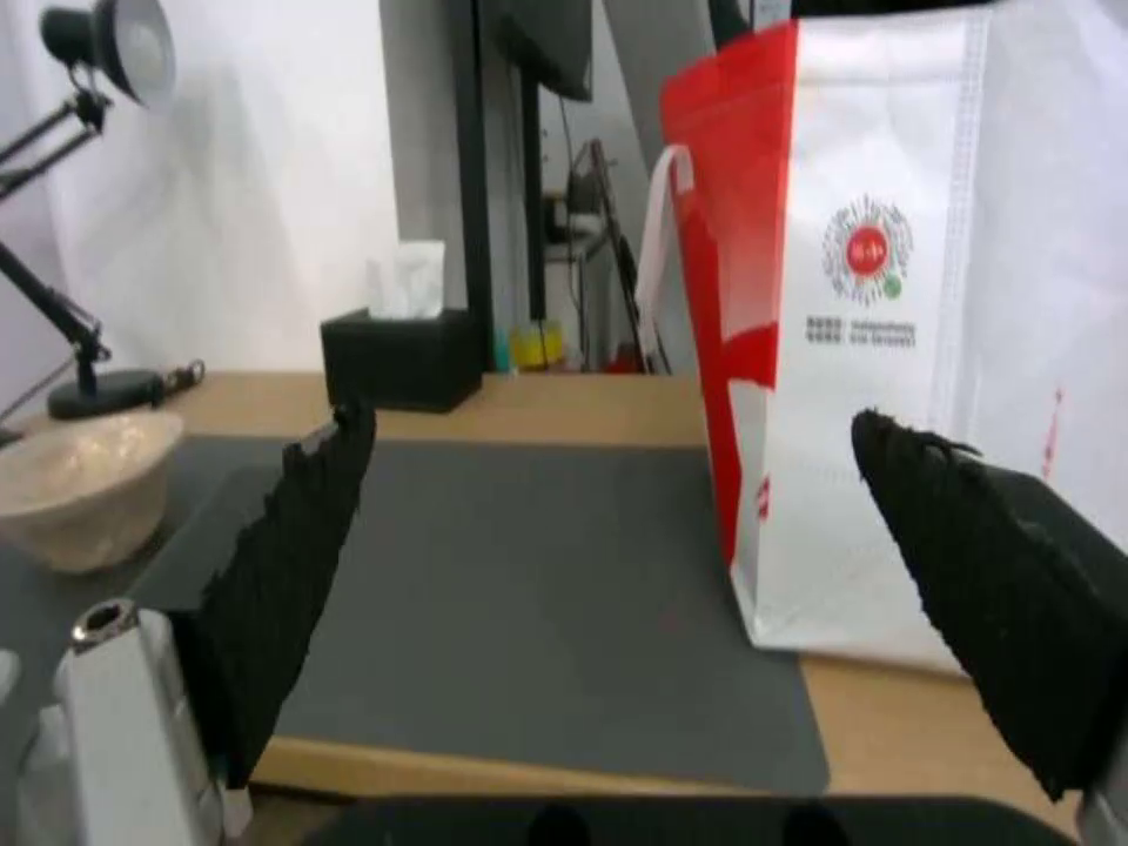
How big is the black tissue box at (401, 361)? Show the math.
True size ≈ 22.6 cm
Edge pixels: (324, 361), (482, 361)
Size in pixels = 482 - 324 = 158 px
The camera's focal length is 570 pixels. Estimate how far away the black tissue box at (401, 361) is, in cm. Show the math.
Depth = focal length * true size / size in pixels = 570 * 22.6 / 158 = 81.5 cm
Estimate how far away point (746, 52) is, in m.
0.346
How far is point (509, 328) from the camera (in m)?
1.226
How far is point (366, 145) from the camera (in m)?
0.920
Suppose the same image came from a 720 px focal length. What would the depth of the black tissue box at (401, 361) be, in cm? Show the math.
Depth = focal length * true size / size in pixels = 720 * 22.6 / 158 = 103.0 cm
